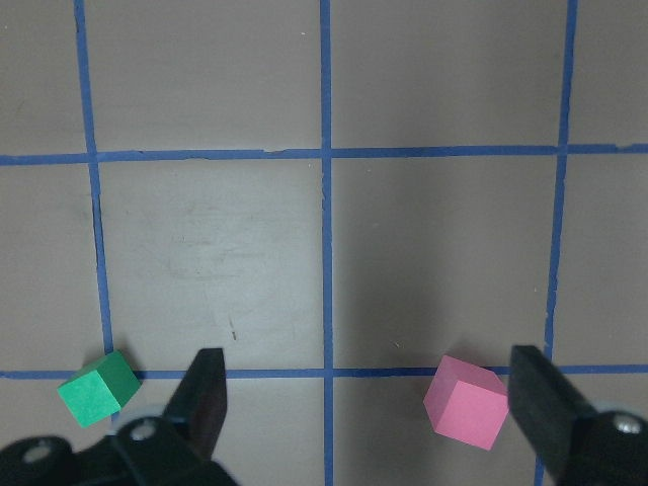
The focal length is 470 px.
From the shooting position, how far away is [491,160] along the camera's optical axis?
477mm

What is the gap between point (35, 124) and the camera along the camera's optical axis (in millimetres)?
471

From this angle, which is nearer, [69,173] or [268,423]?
[69,173]

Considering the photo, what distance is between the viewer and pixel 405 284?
0.498m

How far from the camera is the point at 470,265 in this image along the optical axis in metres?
0.495

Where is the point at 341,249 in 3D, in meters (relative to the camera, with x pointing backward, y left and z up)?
(-0.492, -0.010, -0.008)

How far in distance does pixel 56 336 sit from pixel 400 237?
383mm

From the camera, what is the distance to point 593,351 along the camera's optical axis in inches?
20.14

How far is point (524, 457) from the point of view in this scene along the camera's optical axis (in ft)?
1.745

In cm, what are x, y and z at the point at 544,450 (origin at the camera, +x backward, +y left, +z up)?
(-12.0, -5.4, -5.3)

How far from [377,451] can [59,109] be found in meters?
0.490

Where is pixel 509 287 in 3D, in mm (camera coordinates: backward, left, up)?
(-499, -187, -48)

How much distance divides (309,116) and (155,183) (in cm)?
17.0

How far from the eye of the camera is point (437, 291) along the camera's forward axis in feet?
1.640

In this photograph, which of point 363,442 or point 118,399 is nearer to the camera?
point 118,399

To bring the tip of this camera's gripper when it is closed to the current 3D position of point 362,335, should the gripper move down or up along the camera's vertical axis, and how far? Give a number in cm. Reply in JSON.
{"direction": "down", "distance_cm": 6.2}

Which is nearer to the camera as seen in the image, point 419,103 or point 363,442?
point 419,103

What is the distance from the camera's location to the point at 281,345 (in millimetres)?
510

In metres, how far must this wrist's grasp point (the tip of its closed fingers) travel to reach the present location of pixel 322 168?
0.339

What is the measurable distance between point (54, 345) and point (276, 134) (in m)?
0.331

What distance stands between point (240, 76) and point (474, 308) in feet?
1.106

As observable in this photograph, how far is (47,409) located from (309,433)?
29.1cm

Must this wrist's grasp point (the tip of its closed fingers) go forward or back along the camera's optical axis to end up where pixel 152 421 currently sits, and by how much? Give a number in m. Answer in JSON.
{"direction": "back", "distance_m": 0.056}

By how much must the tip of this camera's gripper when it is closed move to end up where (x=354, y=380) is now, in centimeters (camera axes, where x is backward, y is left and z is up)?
(-35.7, -1.3, -11.3)

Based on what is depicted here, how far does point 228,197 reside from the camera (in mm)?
483
